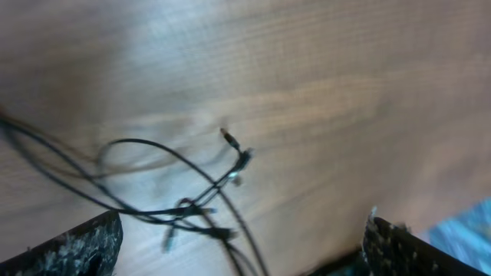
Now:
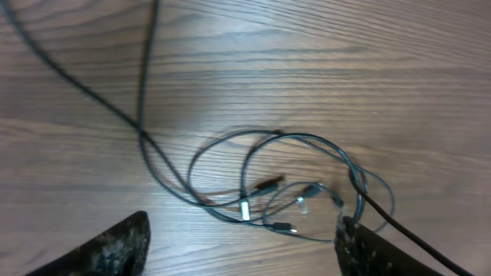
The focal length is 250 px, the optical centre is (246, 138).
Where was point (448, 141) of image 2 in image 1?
[364, 61]
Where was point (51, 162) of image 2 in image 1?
out of view
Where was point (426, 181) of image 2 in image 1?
[357, 106]
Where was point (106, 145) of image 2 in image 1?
out of view
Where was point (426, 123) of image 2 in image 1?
[337, 49]
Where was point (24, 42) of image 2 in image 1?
out of view
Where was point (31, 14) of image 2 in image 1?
out of view
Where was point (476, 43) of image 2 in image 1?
out of view
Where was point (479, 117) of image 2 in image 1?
[384, 30]
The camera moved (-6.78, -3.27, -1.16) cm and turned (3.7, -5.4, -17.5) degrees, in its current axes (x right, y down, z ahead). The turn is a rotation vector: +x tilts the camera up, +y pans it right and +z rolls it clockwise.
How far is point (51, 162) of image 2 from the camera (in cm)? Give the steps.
In image 1: out of view, so can't triangulate
Depth by eye ≈ 26.0 cm
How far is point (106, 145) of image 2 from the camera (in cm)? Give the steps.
In image 1: out of view, so can't triangulate
Depth by eye ≈ 26.5 cm
